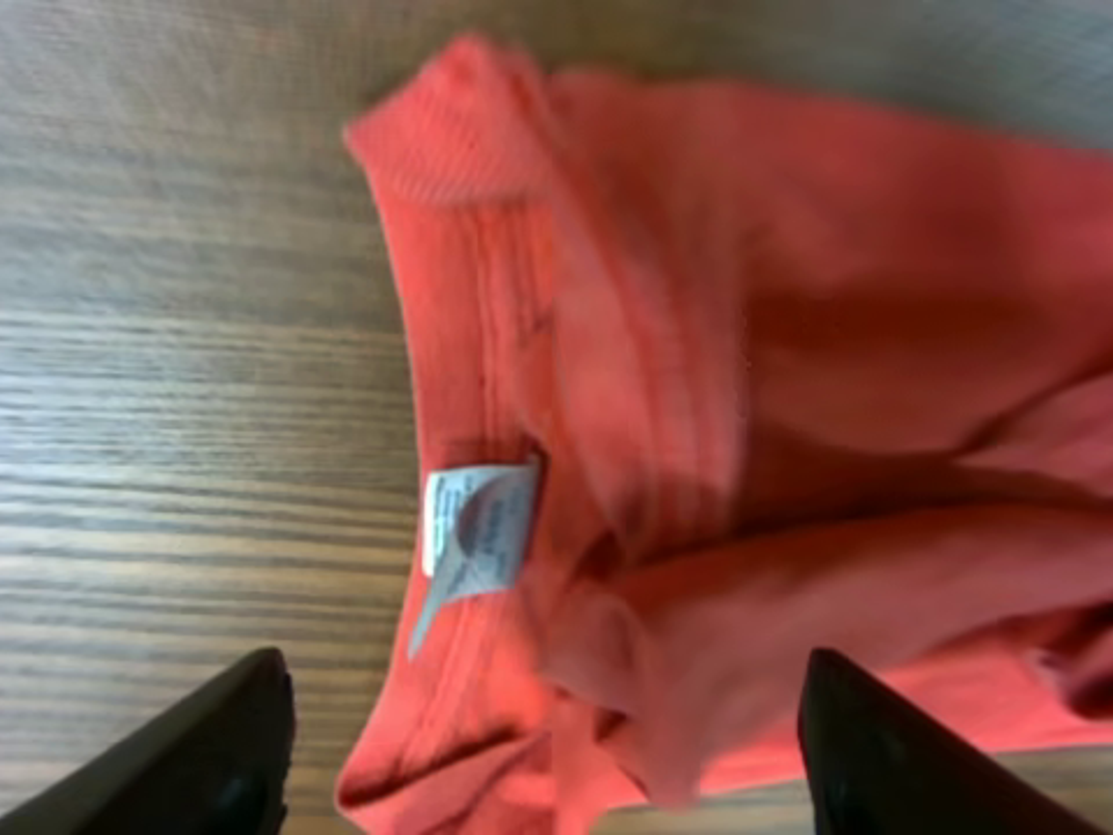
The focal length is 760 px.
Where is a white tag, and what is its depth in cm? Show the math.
Location: (476, 497)
Opposite edges: (423, 555), (520, 564)
Apparent span = sqrt((520 - 423)**2 + (564 - 555)**2) = 97 px
Physical span ~ 2.2 cm
Depth = focal length * physical span / apparent span = 760 * 2.2 / 97 = 17.2 cm
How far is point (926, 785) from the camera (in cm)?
6.5
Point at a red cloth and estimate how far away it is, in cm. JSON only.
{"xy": [873, 339], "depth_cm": 16.1}
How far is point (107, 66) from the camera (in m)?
0.114
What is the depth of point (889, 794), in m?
0.072
